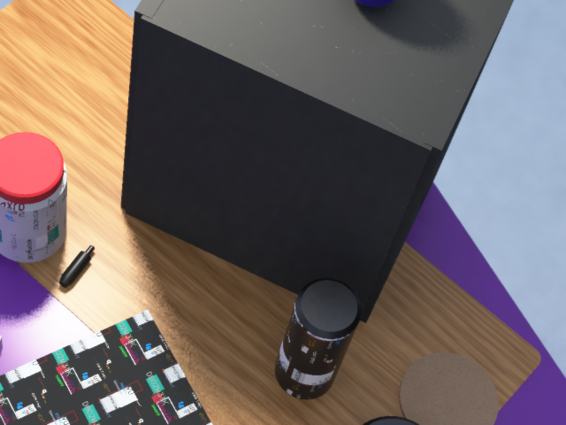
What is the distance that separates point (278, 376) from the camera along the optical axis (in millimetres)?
1200

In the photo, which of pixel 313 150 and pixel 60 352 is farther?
pixel 60 352

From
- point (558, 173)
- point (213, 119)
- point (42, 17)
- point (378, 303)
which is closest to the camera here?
point (213, 119)

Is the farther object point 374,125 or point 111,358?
point 111,358

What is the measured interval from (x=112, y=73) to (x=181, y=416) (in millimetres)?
361

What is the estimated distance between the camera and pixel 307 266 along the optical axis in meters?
1.208

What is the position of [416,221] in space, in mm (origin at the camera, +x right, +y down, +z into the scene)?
(125, 9, 1312)

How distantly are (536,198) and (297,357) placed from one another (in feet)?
4.050

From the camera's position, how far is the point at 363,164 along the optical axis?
105.0cm

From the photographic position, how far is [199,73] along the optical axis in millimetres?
1047

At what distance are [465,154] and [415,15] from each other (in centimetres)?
127.9

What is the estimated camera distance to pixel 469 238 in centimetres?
131.0

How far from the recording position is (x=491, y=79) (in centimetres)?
240.7

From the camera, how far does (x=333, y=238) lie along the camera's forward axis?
1152 mm

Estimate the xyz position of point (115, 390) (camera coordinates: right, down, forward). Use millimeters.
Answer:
(-141, 149, 1172)

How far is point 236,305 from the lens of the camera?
4.072 feet

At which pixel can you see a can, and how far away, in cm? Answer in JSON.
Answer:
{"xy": [317, 337], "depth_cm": 109.6}

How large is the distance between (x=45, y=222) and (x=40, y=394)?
0.143 metres

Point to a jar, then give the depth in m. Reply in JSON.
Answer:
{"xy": [32, 197], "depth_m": 1.138}
